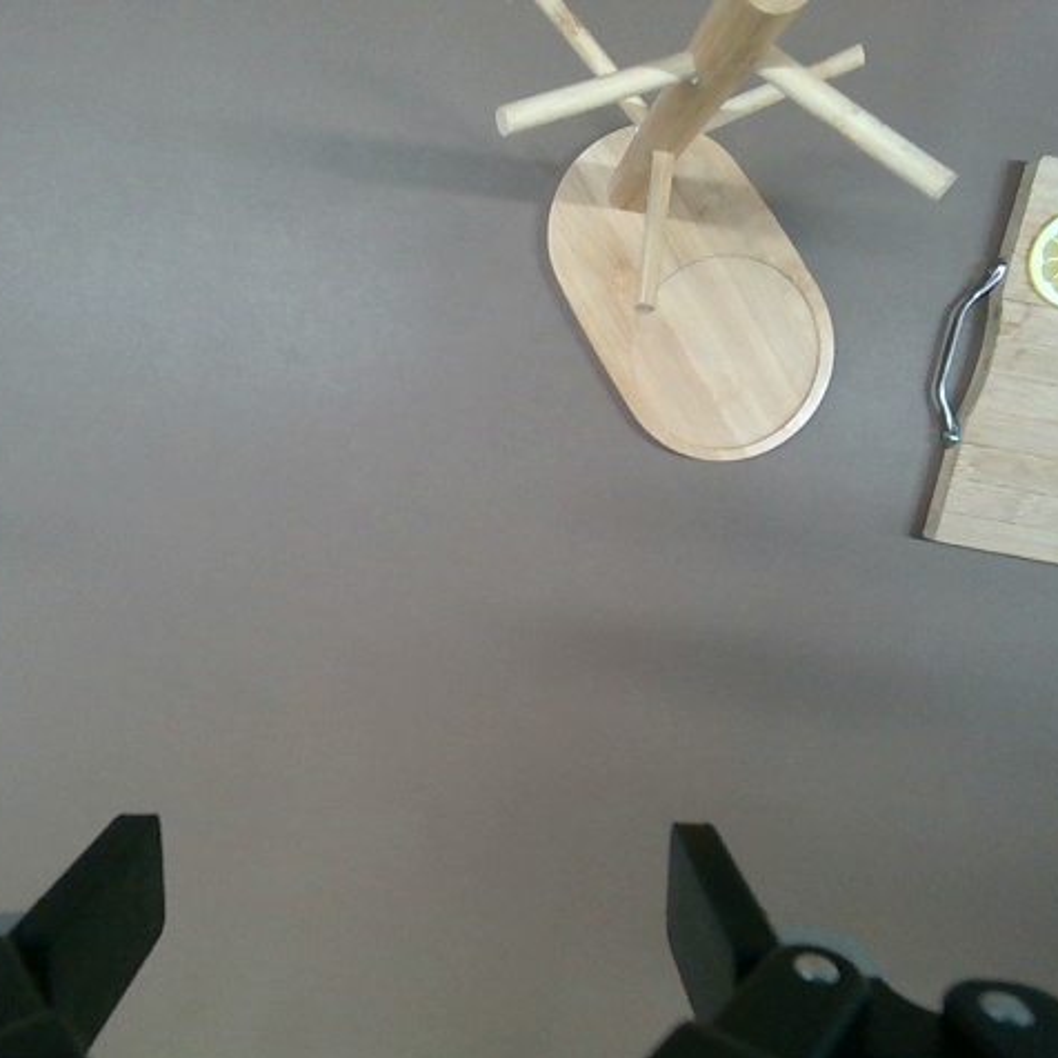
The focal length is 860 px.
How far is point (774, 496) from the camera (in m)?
0.570
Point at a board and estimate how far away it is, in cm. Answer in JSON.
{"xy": [719, 372], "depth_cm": 54.9}
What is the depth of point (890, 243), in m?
0.541
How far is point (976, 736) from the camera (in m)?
0.595
